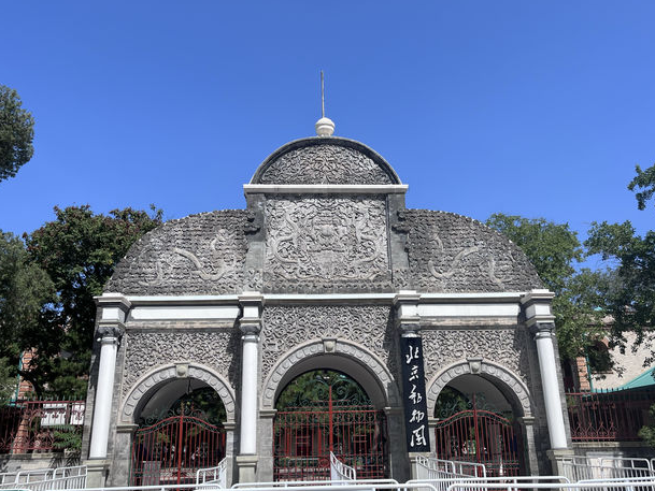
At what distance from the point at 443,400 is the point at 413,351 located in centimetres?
799

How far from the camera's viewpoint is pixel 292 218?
1216 centimetres

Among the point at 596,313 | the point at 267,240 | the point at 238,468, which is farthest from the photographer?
the point at 596,313

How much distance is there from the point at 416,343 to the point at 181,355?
473cm

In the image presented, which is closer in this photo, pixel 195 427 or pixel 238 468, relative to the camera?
pixel 238 468

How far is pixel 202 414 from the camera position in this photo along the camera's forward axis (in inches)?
455

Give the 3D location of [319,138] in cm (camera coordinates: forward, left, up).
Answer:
(1281, 17, 249)

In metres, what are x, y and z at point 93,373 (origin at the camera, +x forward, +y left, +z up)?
(10.94, 4.62, -2.52)

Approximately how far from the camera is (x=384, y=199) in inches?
490

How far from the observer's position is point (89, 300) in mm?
17585

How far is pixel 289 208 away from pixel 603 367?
14.9 metres

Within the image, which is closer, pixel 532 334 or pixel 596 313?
pixel 532 334

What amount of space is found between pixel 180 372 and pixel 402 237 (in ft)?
17.7

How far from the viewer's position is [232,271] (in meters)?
11.8

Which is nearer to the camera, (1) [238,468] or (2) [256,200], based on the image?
(1) [238,468]

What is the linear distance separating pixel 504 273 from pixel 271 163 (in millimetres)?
5720

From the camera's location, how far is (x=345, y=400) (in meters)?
12.1

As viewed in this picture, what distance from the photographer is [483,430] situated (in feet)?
37.6

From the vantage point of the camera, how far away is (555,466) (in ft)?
34.0

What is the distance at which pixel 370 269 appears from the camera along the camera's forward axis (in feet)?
38.9

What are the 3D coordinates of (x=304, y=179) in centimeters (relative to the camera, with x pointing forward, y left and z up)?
(1249, 51, 148)

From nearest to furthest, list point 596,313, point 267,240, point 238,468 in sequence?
1. point 238,468
2. point 267,240
3. point 596,313

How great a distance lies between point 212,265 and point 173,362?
2130mm
